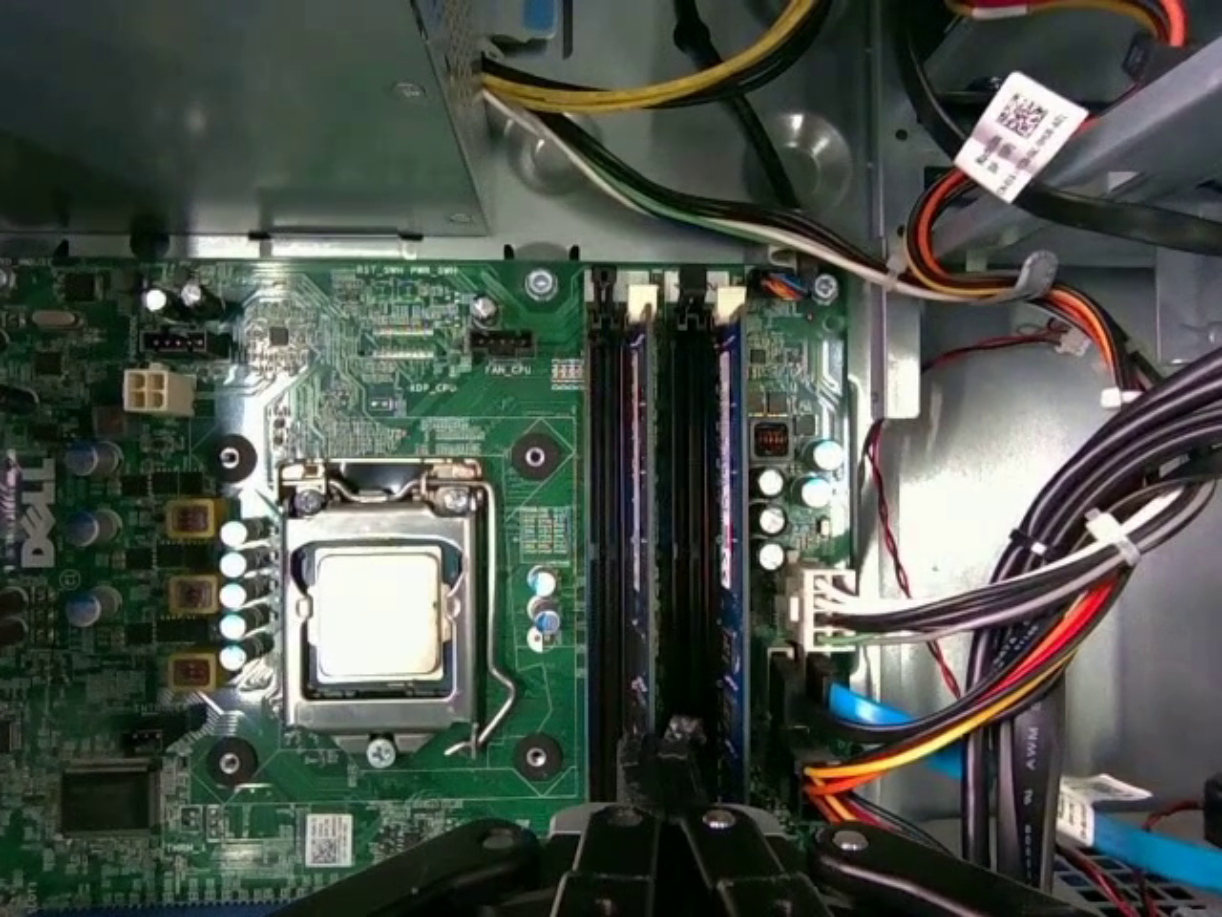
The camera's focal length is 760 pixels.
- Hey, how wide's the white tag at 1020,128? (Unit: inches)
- 0.5 in
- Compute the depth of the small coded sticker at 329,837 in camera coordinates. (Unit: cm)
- 18.5 cm
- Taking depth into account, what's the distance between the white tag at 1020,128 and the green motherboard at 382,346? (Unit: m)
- 0.142 m
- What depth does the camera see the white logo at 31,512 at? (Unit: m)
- 0.183 m
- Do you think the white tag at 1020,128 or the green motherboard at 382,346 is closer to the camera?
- The white tag
